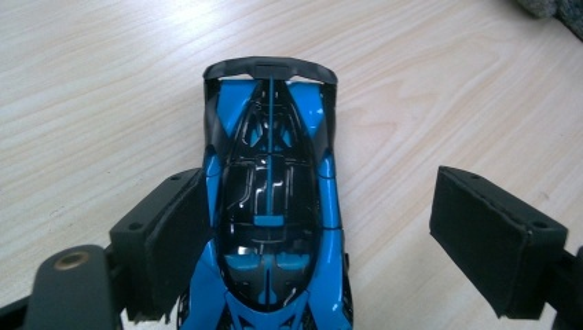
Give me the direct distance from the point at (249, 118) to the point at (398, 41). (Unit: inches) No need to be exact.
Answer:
6 inches
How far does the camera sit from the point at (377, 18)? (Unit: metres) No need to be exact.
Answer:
0.23 metres
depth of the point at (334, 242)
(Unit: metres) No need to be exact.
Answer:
0.13 metres
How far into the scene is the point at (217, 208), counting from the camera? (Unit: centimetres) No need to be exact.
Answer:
13 centimetres
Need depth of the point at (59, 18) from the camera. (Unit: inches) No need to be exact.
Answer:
8 inches
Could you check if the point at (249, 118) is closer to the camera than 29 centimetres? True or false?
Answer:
true
